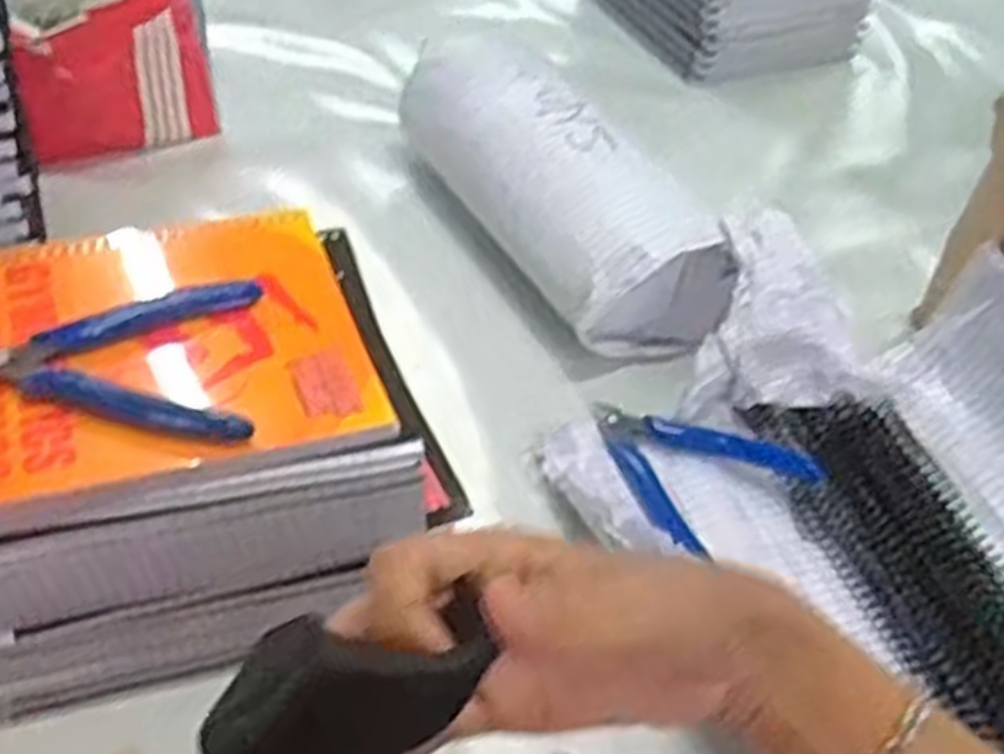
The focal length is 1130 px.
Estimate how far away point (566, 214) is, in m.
0.669
